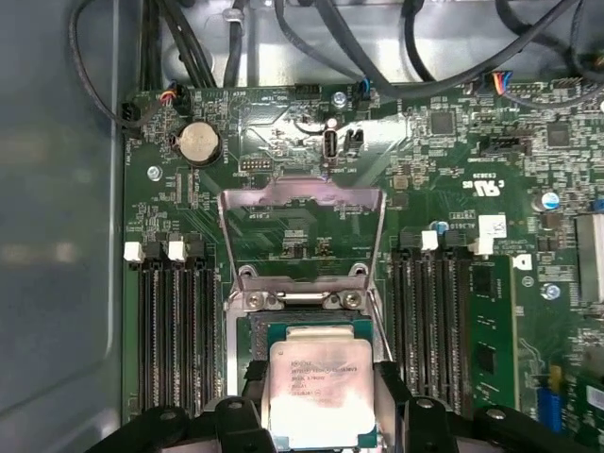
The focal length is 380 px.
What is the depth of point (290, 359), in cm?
15.5
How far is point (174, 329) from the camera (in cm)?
18.2
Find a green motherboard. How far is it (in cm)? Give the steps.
Position in the image: (477, 169)
Edge pixels: (129, 260), (577, 267)
Size in pixels = sqrt((577 - 129)^2 + (267 - 260)^2) = 448 px
True size: about 21.5 cm
Depth = focal length * true size / size in pixels = 380 * 21.5 / 448 = 18.2 cm
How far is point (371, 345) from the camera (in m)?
0.155
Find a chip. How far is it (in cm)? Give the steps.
Position in the image: (559, 131)
Edge pixels: (558, 122), (558, 146)
Size in pixels = 146 - 122 = 24 px
True size: about 1.2 cm
Depth = focal length * true size / size in pixels = 380 * 1.2 / 24 = 19.0 cm
